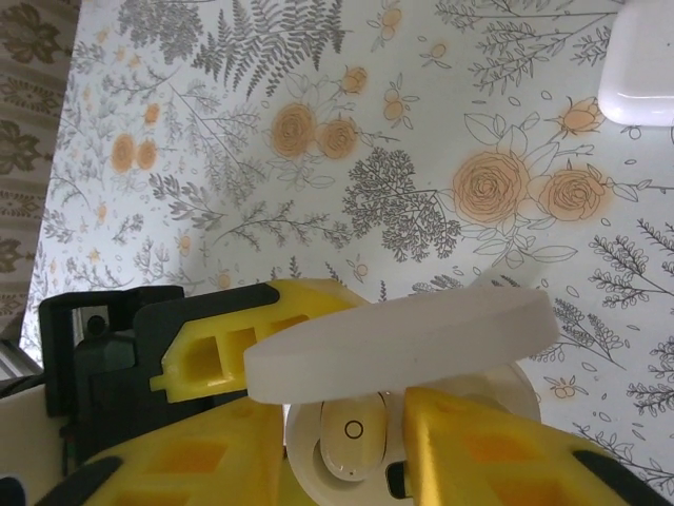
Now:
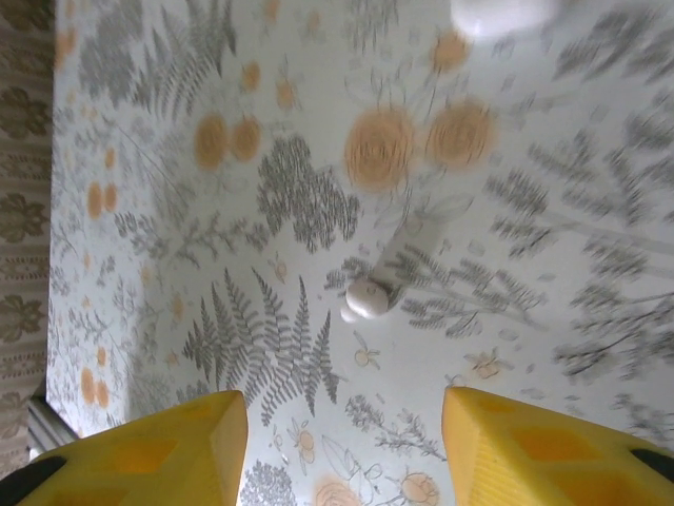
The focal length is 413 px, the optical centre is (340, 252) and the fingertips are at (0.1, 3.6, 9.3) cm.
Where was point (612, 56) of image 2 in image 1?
out of view
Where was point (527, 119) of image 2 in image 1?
[641, 196]
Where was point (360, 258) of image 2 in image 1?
[452, 277]
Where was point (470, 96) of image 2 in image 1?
[591, 163]
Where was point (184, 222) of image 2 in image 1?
[246, 202]
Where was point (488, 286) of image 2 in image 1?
[577, 324]
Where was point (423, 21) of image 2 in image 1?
[558, 85]
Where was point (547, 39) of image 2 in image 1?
out of view
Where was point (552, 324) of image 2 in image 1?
[630, 365]
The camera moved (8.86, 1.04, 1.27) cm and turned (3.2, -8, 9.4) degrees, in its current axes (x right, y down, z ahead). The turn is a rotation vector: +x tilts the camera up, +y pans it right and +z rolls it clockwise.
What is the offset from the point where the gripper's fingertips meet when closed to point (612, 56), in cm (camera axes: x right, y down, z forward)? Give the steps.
In image 1: out of view, so can't triangulate
Depth ≈ 14.0 cm
Right of the camera ≈ 9.4 cm
Down from the camera ≈ -6.8 cm
From the fingertips = (right, down, depth) - fingertips = (9.4, -6.8, 14.0) - (0.1, 3.6, 9.3) = (9.3, -10.4, 4.7) cm
Between the fingers? no
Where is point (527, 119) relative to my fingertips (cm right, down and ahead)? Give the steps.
In image 1: (641, 196)
Lens distortion: small
Corrected for the turn = (641, 196) rotated by (-3.2, 8, -9.4) degrees = (722, 155)
Shift in x = 722 - 527 = 195 px
Pixels from centre = 722 - 340 = 382 px
Depth = (focal length * move right - pixels from centre * move ahead) / shift = (413 * 8.86 - 382 * 1.27) / 195 = (3659.18 - 485.14) / 195 = 3174.04 / 195 = 16.3 cm
Right of the camera = (x - centre x) * depth / focal length = (527 - 340) * 16.3 / 413 = 7.4 cm
Down from the camera = (y - centre y) * depth / focal length = (119 - 252) * 16.3 / 413 = -5.2 cm
From the fingertips = (right, down, depth) - fingertips = (7.4, -5.2, 16.3) - (0.1, 3.6, 9.3) = (7.3, -8.8, 7.0) cm
Between the fingers? no
